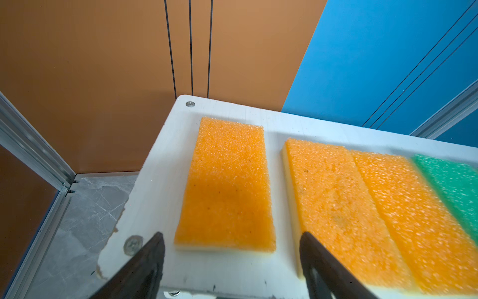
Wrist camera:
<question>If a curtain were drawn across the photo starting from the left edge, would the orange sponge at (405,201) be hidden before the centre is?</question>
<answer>no</answer>
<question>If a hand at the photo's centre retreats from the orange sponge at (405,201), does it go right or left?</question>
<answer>left</answer>
